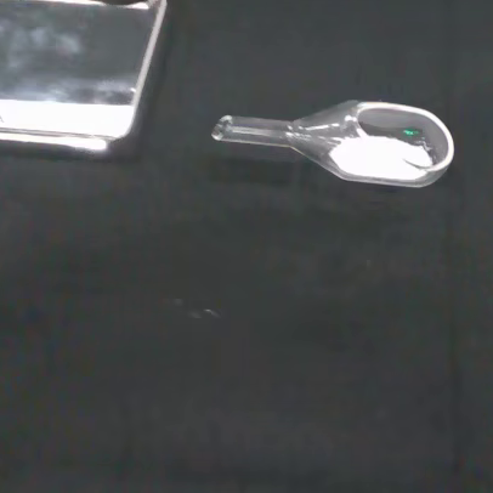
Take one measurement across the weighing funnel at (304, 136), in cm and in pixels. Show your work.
True size ≈ 11.0 cm
Opposite edges: (214, 128), (452, 150)
Size in pixels = √((452 − 214)² + (150 − 128)²) = 239 px
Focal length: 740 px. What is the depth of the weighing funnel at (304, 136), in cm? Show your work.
Depth = focal length × true size / size in pixels = 740 × 11.0 / 239 = 34.1 cm
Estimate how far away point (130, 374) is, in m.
0.284
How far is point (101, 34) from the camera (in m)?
0.380
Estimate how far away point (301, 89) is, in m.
0.361
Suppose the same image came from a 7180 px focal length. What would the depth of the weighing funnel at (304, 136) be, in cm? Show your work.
Depth = focal length × true size / size in pixels = 7180 × 11.0 / 239 = 330.5 cm
